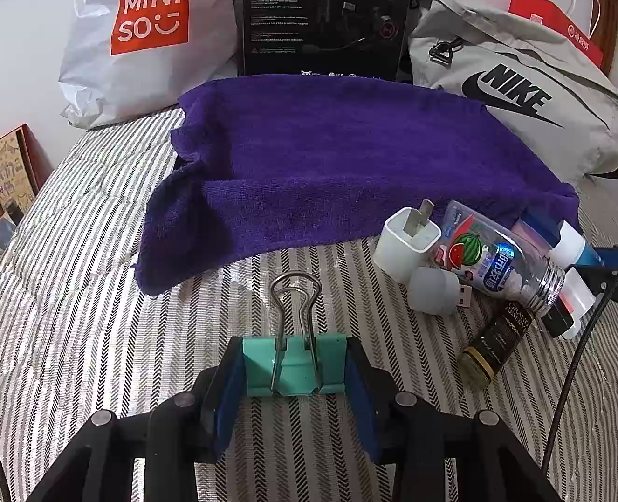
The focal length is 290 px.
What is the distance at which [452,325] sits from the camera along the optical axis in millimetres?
135

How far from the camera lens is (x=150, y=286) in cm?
11.1

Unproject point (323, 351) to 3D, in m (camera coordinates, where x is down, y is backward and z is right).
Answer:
(0.039, -0.105, 0.006)

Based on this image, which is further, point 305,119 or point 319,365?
point 305,119

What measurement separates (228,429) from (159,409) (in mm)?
21

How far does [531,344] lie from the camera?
0.127 meters

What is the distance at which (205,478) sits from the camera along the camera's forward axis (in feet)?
0.267

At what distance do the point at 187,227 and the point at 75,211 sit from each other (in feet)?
0.486

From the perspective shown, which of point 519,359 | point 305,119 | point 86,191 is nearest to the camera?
point 519,359

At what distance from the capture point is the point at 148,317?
0.416 feet

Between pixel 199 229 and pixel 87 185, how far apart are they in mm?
170

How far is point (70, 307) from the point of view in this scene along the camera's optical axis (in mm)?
125

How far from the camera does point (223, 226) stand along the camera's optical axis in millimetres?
144

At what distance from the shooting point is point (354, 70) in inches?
13.06

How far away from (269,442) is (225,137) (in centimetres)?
22.2

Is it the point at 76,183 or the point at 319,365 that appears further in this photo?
the point at 76,183

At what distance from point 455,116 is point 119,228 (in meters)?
0.375

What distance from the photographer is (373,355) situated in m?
0.123

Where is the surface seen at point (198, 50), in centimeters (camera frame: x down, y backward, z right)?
(-22.8, -24.6, -11.8)

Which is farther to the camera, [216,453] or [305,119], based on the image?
[305,119]

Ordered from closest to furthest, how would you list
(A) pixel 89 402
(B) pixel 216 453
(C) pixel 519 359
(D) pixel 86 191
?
(B) pixel 216 453 < (A) pixel 89 402 < (C) pixel 519 359 < (D) pixel 86 191

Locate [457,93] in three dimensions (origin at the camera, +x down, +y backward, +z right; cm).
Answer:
(-21.8, -31.0, 20.4)

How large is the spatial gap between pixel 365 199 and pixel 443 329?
0.263 ft
